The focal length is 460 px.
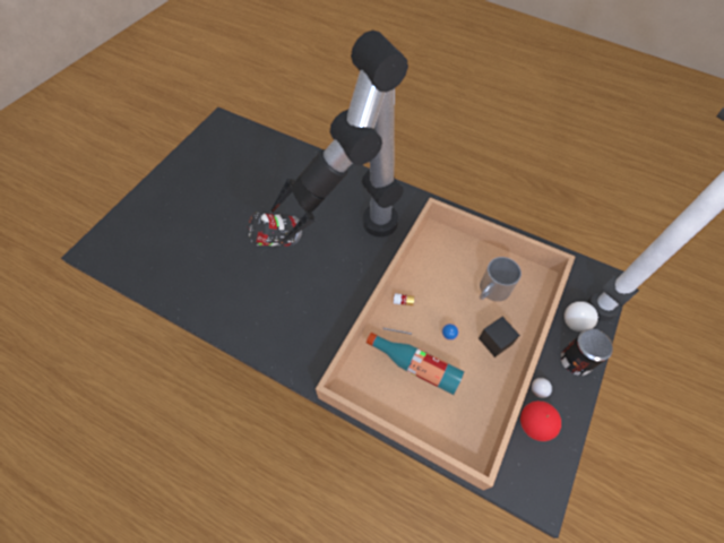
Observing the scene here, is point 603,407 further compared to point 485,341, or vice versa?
point 603,407

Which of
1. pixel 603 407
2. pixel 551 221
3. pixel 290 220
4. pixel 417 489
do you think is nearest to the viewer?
pixel 290 220

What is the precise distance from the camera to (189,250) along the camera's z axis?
1246 mm

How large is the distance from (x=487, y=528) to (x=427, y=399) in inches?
29.65

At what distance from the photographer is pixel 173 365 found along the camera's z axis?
5.780ft

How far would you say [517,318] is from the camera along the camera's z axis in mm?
1141

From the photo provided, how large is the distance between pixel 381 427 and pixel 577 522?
3.264 ft

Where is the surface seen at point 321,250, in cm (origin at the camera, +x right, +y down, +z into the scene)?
(-11.0, -5.7, 124.7)

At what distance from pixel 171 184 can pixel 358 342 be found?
0.754m

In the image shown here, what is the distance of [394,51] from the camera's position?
31.37 inches

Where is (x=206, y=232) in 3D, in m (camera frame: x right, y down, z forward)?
(-0.436, -0.109, 1.277)

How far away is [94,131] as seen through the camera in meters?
2.412

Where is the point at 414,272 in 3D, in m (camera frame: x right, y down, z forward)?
(0.140, 0.002, 1.209)

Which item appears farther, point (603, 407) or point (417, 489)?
point (603, 407)

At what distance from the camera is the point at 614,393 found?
1712 millimetres

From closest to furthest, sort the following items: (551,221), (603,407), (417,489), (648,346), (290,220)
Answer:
1. (290,220)
2. (417,489)
3. (603,407)
4. (648,346)
5. (551,221)

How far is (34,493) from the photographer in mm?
1535

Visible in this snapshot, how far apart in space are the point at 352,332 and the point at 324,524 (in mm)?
828

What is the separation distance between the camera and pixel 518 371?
42.20 inches

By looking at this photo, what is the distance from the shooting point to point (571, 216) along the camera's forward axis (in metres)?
2.133

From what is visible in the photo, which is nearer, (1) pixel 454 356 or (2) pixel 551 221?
(1) pixel 454 356

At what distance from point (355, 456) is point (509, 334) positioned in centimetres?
82.4

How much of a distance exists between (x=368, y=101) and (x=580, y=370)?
0.757 metres
